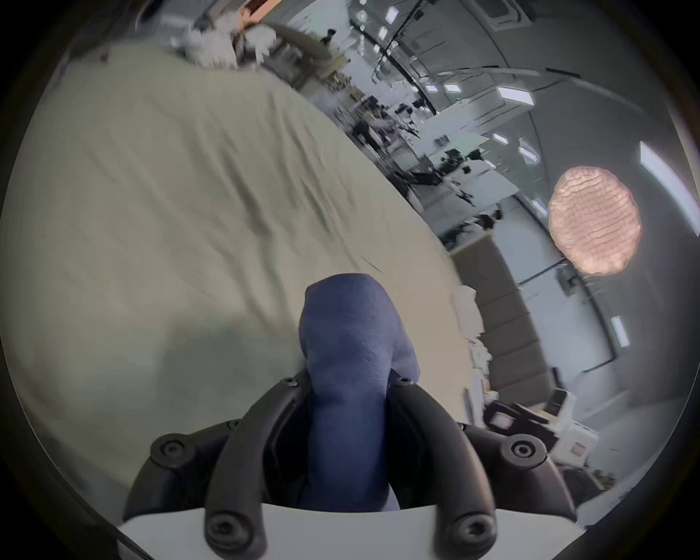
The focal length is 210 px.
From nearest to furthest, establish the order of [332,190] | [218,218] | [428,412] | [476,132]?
[428,412], [218,218], [332,190], [476,132]

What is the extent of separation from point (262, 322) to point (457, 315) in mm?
831

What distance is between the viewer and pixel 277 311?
205 millimetres

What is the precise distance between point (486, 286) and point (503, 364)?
0.490 m

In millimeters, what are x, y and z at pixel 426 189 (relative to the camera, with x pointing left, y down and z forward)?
(-1584, -1910, 3887)

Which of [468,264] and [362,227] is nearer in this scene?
[362,227]

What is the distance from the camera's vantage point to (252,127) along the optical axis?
0.295 metres

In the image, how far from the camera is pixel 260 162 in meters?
0.278

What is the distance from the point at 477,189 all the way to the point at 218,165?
368.8 cm

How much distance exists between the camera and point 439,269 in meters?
0.921

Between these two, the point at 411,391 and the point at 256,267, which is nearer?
the point at 411,391

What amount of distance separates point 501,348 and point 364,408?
118.5 cm

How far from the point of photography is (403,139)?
3219mm

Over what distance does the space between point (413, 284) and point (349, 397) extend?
1.622 ft

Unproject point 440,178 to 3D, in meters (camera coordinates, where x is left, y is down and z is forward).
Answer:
(-1.243, -1.418, 2.468)

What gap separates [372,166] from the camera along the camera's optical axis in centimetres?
86.7

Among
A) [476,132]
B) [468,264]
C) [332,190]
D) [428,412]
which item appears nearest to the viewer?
[428,412]

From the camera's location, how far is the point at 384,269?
1.454ft

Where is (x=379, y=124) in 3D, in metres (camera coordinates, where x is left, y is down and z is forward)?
(-0.555, -2.991, 3.221)

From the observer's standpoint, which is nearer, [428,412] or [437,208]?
[428,412]

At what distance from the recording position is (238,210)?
214 mm

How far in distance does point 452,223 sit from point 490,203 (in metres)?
0.683

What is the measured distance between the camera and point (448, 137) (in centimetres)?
456.6
